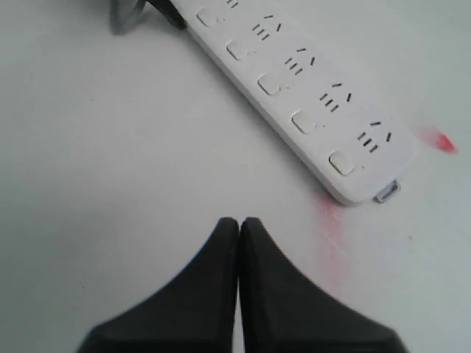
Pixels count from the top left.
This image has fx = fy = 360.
Along the approach direction, how far must the gripper still advance to reach the white power strip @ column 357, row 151?
A. 15 centimeters
B. 7 centimeters
C. 10 centimeters

A.

The white power strip sits on which side of the fingers, left or right?
A. left
B. right

B.

